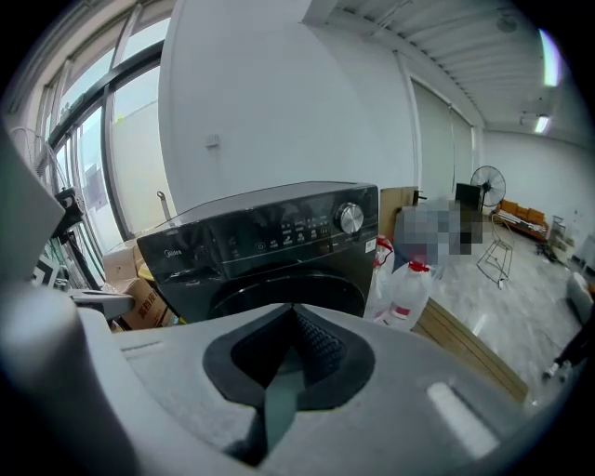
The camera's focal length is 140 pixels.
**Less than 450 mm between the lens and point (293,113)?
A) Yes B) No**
B)

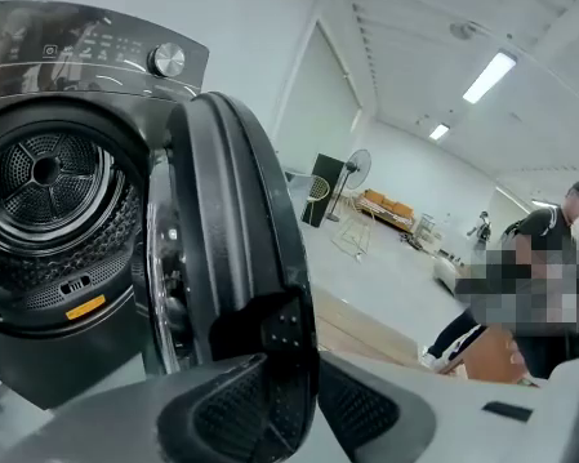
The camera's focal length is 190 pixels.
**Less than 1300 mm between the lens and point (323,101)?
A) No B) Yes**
A)

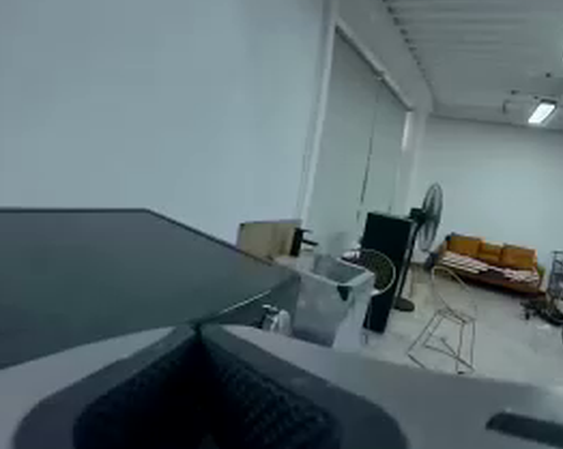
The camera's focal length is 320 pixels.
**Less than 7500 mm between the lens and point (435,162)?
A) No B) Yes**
B)

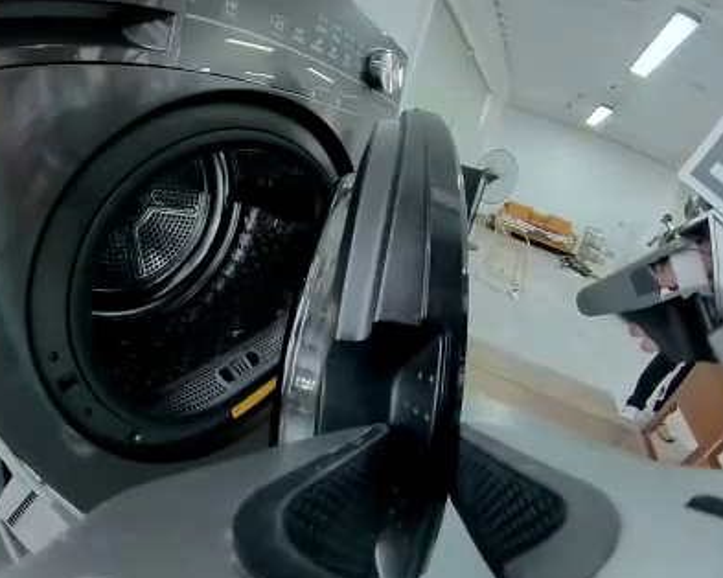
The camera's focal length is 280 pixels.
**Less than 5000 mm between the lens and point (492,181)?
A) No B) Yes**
B)

